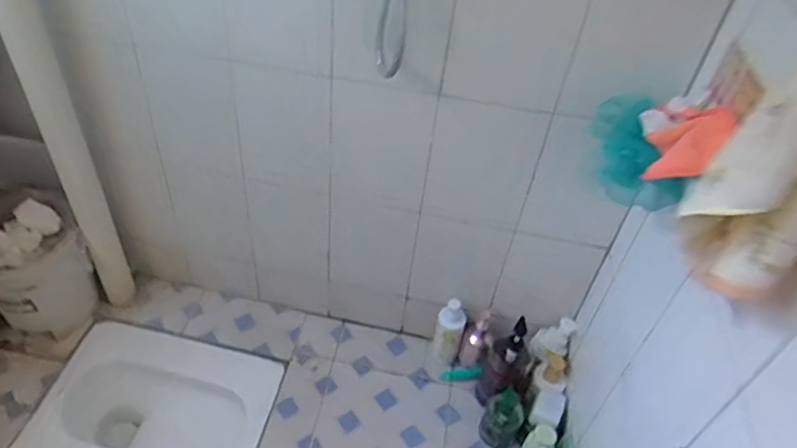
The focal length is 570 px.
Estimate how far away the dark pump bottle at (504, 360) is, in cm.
125.2
